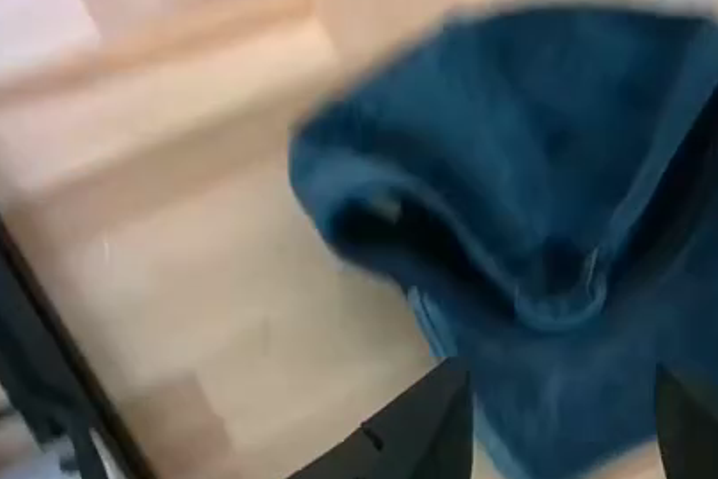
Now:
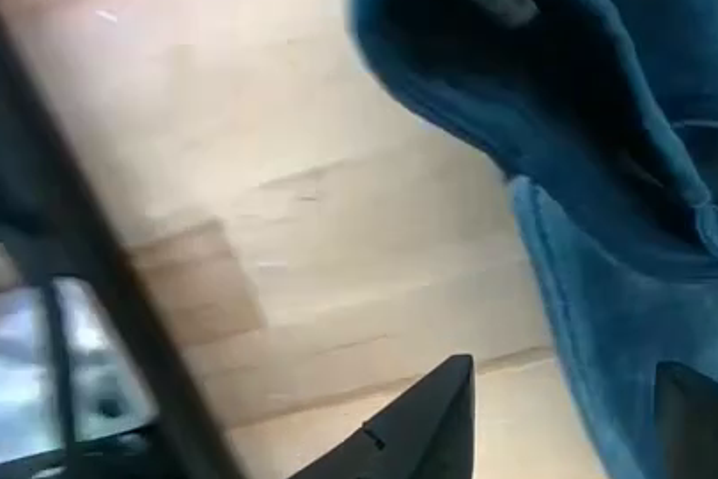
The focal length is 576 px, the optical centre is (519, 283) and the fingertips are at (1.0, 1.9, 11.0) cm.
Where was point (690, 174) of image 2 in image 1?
[505, 280]
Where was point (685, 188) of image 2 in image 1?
[504, 289]
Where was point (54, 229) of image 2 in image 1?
[76, 399]
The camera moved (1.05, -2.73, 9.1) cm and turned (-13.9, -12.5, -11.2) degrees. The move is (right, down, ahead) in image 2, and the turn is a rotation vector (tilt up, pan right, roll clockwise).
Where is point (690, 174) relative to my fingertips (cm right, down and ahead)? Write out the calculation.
Match in image 1: (505, 280)
Lens distortion: small
With the camera's turn undone = (505, 280) rotated by (13.9, 12.5, 11.2) degrees = (649, 146)
Parallax in x = 649 - 690 = -41 px
Pixels from centre = 649 - 519 = 130 px
Depth = (focal length · move right - pixels from centre · move ahead) / parallax = (576 · 1.05 - 130 · 9.1) / (-41) = (604.8 - 1183) / (-41) = -578.2 / (-41) = 14.1 cm
Right of the camera = (x - centre x) · depth / focal length = (690 - 519) · 14.1 / 576 = 4.2 cm
Down from the camera = (y - centre y) · depth / focal length = (174 - 283) · 14.1 / 576 = -2.7 cm
From the fingertips = (right, down, depth) - fingertips = (4.2, -2.7, 14.1) - (1.0, 1.9, 11.0) = (3.2, -4.6, 3.1) cm
Is that point where the fingertips would close? no
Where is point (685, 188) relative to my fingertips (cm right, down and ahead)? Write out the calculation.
Match in image 1: (504, 289)
Lens distortion: small
With the camera's turn undone = (504, 289) rotated by (13.9, 12.5, 11.2) degrees = (645, 155)
Parallax in x = 645 - 685 = -40 px
Pixels from centre = 645 - 519 = 126 px
Depth = (focal length · move right - pixels from centre · move ahead) / parallax = (576 · 1.05 - 126 · 9.1) / (-40) = (604.8 - 1146.6) / (-40) = -541.8 / (-40) = 13.5 cm
Right of the camera = (x - centre x) · depth / focal length = (685 - 519) · 13.5 / 576 = 3.9 cm
Down from the camera = (y - centre y) · depth / focal length = (188 - 283) · 13.5 / 576 = -2.2 cm
From the fingertips = (right, down, depth) - fingertips = (3.9, -2.2, 13.5) - (1.0, 1.9, 11.0) = (2.9, -4.1, 2.5) cm
Is that point where the fingertips would close? no
